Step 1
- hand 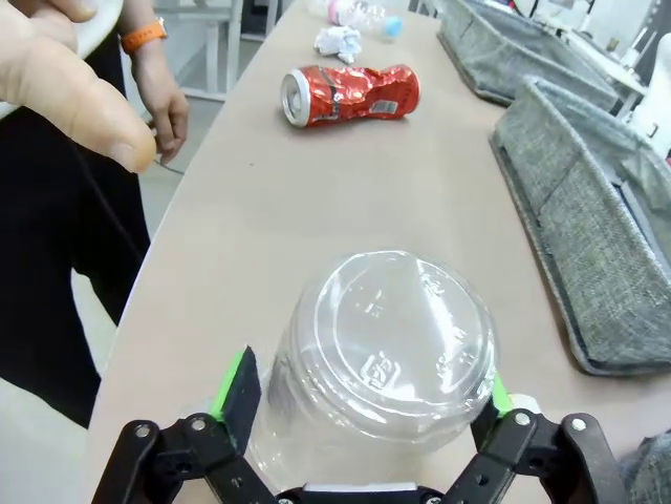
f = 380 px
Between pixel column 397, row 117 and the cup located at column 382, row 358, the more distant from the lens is pixel column 397, row 117.
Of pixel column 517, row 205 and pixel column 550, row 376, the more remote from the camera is pixel column 517, row 205.
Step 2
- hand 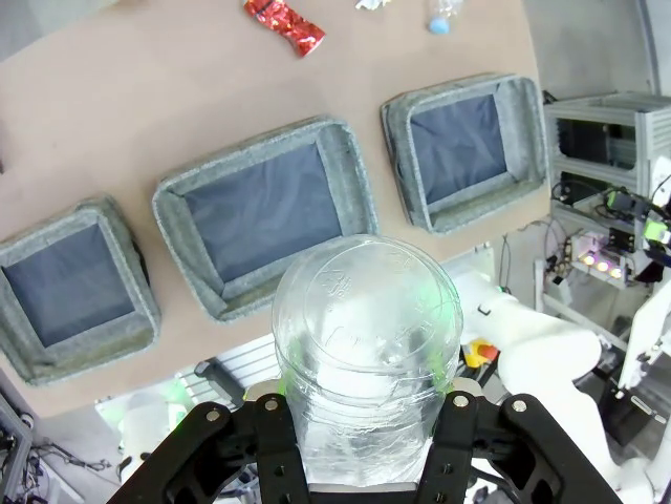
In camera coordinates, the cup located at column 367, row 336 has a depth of 10 centimeters.
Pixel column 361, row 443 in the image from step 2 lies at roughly 11 centimeters from the camera.
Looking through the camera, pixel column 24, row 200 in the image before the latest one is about 25 centimeters away.
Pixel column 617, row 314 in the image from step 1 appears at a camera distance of 19 centimeters.
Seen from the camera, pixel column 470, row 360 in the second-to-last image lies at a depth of 11 centimeters.
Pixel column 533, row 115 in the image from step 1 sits 30 centimeters from the camera.
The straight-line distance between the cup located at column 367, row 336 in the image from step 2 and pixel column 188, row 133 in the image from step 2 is 50 centimeters.
